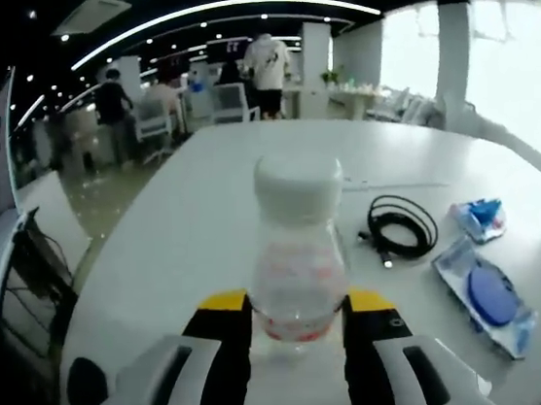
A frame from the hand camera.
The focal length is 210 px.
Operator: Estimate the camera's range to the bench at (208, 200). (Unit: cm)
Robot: 36.7 centimeters
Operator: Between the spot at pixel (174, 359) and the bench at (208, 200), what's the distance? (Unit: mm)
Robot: 332 millimeters
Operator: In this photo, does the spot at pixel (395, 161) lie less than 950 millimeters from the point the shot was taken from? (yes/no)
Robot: Yes
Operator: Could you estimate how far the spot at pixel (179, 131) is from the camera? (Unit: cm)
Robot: 296.5 centimeters
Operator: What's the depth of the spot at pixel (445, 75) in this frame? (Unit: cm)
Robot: 162.0 centimeters
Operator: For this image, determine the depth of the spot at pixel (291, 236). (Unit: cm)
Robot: 7.0 centimeters
